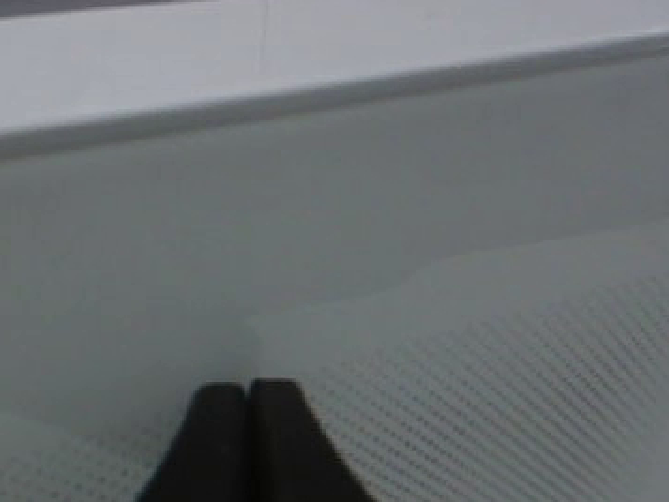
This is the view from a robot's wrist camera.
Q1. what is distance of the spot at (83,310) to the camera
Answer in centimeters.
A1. 10.6 centimeters.

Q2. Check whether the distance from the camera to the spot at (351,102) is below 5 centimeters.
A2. No.

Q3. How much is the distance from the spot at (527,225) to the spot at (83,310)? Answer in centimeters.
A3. 6.4 centimeters.

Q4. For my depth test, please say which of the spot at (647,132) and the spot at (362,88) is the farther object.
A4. The spot at (647,132).

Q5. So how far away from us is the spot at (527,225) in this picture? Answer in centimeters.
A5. 13.4 centimeters.

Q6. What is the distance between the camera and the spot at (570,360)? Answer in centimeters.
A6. 15.4 centimeters.

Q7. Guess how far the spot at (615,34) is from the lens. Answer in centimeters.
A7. 12.4 centimeters.

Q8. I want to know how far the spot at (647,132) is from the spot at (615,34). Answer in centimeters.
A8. 1.8 centimeters.

